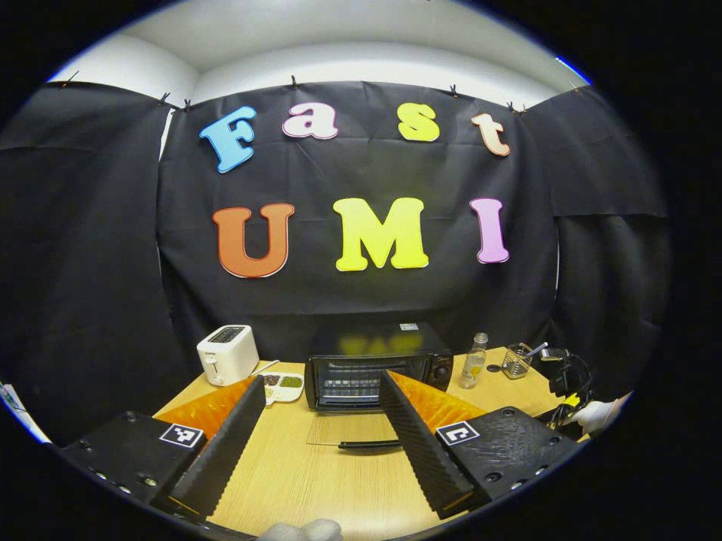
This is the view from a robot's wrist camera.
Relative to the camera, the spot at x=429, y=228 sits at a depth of 34.1 in.
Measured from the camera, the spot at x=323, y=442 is 15.2 in away.
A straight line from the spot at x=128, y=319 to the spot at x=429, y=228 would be 44.8 in long.
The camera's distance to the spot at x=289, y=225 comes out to 31.8 in.
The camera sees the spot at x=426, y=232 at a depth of 34.1 in.
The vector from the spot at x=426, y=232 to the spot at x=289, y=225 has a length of 19.7 in.
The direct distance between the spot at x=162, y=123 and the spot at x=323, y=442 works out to 54.0 in.
